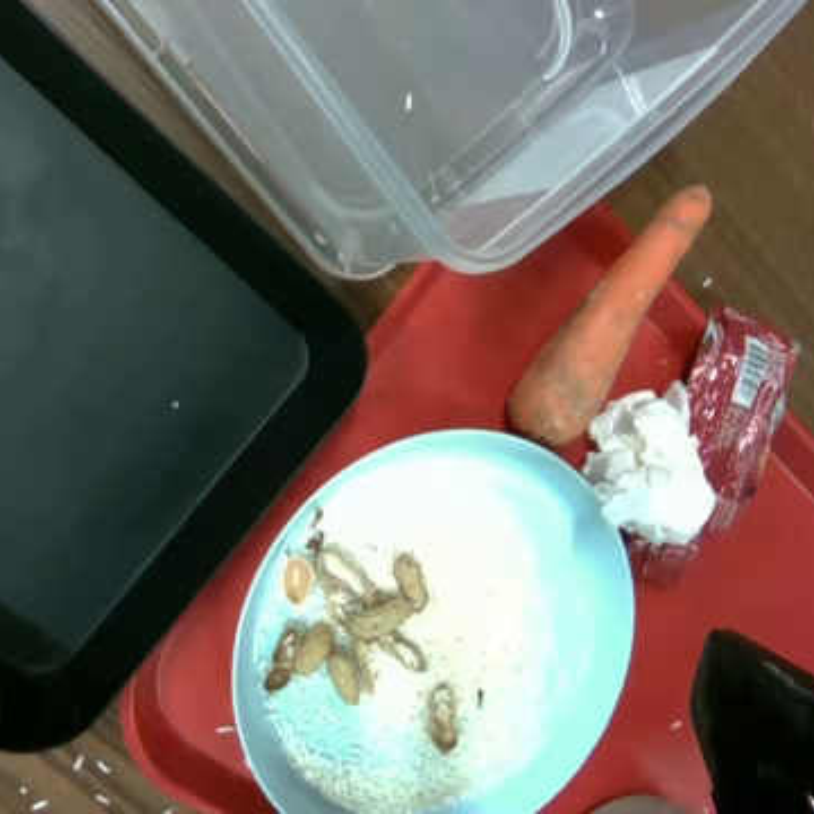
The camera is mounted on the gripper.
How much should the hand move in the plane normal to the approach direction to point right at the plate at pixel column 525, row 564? Right: 8 centimeters, down: 13 centimeters
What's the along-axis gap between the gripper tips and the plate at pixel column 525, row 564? 19 centimeters
